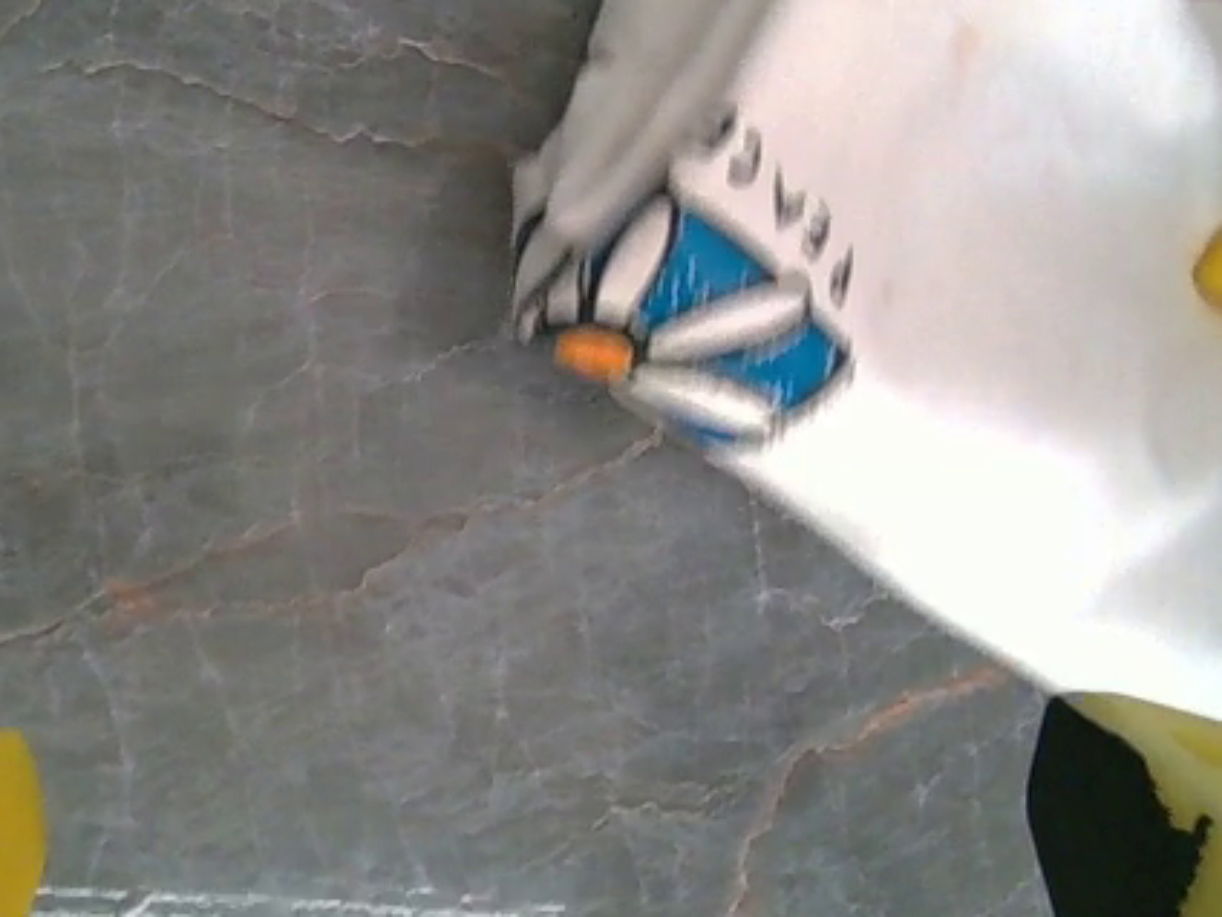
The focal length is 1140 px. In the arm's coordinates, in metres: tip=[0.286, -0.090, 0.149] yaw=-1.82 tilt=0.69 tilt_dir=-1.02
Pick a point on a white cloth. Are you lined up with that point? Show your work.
White cloth: pixel (995, 217)
Going straight down, the gripper lands at: (176, 541)
Offset right in the picture ~ 0.179 m
Offset up in the picture ~ 0.064 m
Picture right, in the arm's axes = (cos(yaw), sin(yaw)) = (cos(-1.82), sin(-1.82)) = (-0.247, -0.969)
Picture up, in the arm's axes = (-sin(yaw), cos(yaw)) = (0.969, -0.247)
Move = offset right * picture right + offset up * picture up = 0.179 * (-0.247, -0.969) + 0.064 * (0.969, -0.247) = (0.018, -0.189) m
New position = tip + move = (0.286, -0.090) + (0.018, -0.189) = (0.304, -0.279) m
Distance to move = sqrt(0.018**2 + (-0.189)**2) = 0.190 m
Lined up (within 0.02 m)? 0.190 >= 0.02, so no
